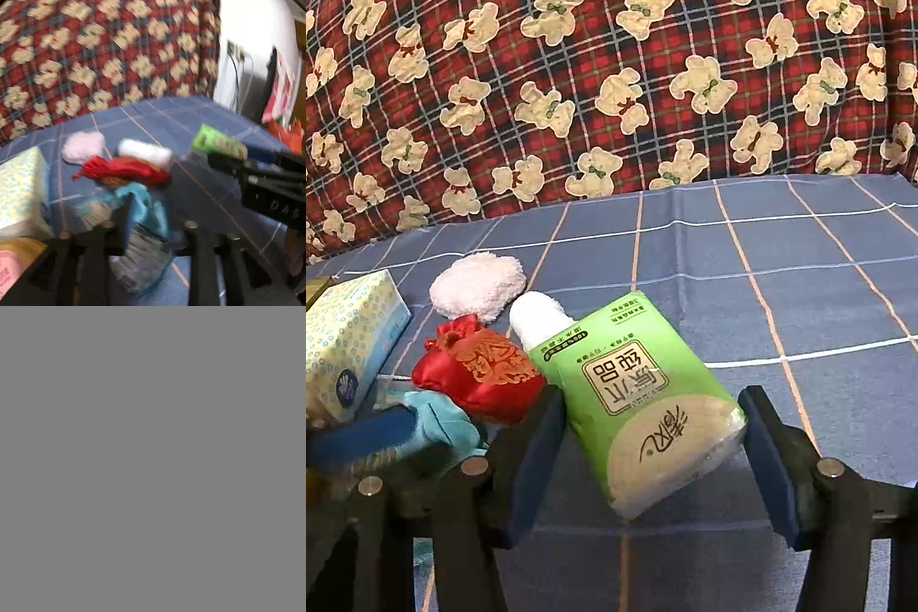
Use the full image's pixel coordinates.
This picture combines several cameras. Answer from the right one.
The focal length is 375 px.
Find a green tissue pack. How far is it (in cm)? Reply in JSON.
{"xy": [646, 401], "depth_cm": 11.1}
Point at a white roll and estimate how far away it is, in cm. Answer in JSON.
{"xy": [537, 316], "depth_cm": 21.6}
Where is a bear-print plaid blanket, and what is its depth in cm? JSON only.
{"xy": [555, 60], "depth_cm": 35.2}
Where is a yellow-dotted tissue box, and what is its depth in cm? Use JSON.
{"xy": [336, 346], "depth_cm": 18.7}
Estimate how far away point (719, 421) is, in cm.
10.5
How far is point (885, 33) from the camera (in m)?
0.310
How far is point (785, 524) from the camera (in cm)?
6.8
